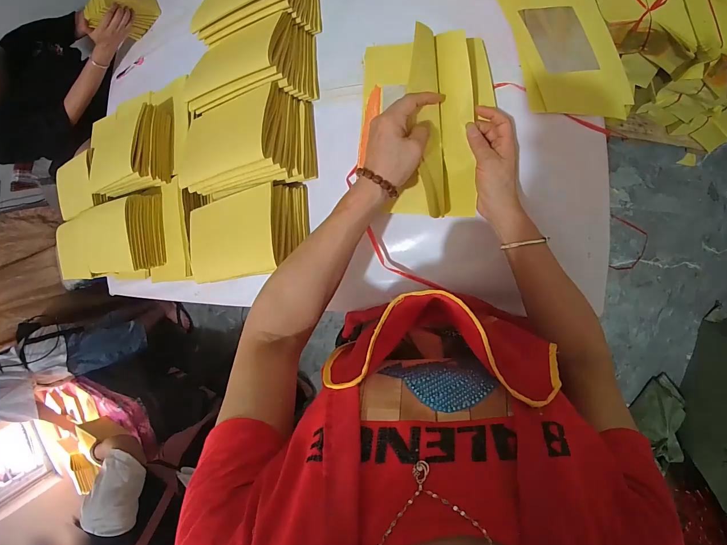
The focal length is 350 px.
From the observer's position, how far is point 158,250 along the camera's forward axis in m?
0.495

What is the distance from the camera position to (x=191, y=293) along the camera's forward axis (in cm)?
58.5

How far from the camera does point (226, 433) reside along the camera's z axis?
0.238m

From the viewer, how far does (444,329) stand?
1.099 feet

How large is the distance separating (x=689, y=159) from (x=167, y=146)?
1722mm

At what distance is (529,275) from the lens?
0.344 metres

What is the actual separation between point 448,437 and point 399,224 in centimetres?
30.5

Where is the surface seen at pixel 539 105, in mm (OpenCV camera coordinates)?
(220, -215, 368)

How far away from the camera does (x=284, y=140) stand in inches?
16.46

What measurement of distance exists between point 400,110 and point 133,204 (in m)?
0.408

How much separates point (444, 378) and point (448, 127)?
0.931ft

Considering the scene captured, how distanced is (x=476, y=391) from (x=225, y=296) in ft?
1.562

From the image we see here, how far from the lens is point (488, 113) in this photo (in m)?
0.349

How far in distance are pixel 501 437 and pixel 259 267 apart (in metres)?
0.349

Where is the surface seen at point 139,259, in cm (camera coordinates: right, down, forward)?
(-34.5, -2.1, 45.9)

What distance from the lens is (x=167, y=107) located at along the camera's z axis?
1.487 ft

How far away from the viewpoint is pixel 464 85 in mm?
344

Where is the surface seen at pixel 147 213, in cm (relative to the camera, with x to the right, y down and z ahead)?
(-34.1, -9.3, 47.3)

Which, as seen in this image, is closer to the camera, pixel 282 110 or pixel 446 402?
pixel 446 402
